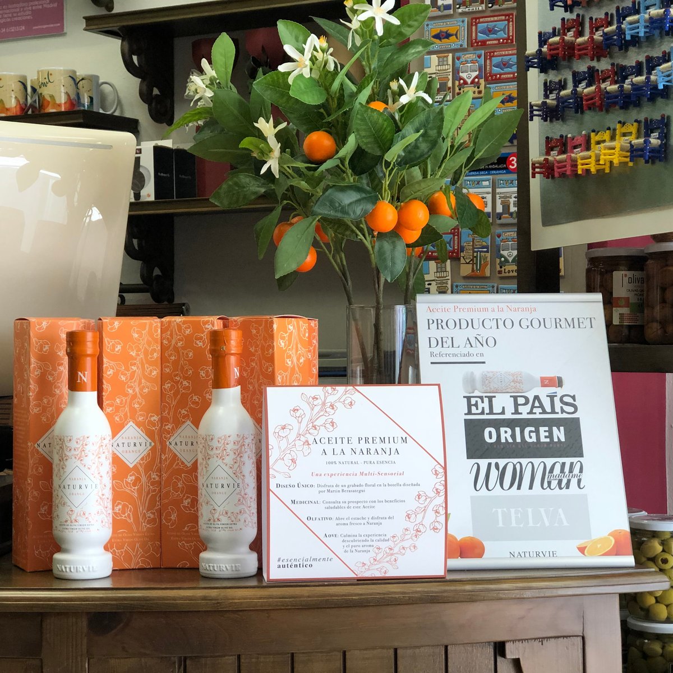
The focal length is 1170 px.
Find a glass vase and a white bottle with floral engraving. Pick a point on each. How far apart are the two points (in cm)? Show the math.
Glass vase: pixel (381, 344), depth ≈ 142.1 cm
White bottle with floral engraving: pixel (227, 468), depth ≈ 126.2 cm
Offset in the image plane ≈ 21.8 cm
Depth offset = 142.1 - 126.2 = 15.9 cm
Distance = √(offset in the image plane² + depth offset²) = √(21.8² + 15.9²) = 27.0 cm
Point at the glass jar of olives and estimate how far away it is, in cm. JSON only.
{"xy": [619, 290], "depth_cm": 163.0}
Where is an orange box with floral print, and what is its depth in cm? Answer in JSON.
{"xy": [37, 433], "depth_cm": 131.4}
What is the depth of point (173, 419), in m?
1.329
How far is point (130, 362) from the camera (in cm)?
132.2
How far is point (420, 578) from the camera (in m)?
1.258
